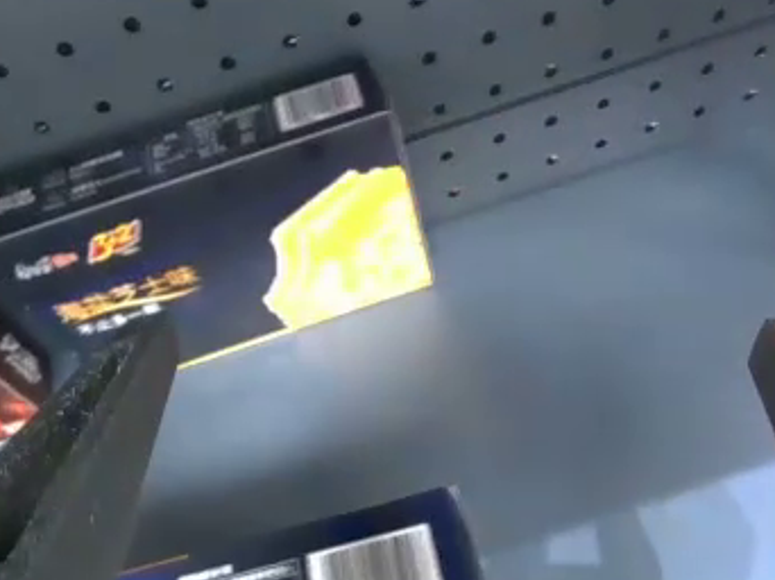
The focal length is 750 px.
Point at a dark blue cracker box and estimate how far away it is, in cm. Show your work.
Position in the image: (227, 216)
Endpoints: (1, 298), (404, 168)
Apparent size = √((404 - 1)² + (298 - 168)²) = 423 px
True size ≈ 16.2 cm
Distance = focal length × true size / apparent size = 750 × 16.2 / 423 = 28.7 cm
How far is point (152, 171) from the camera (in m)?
0.27
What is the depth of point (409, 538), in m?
0.17
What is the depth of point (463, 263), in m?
0.35
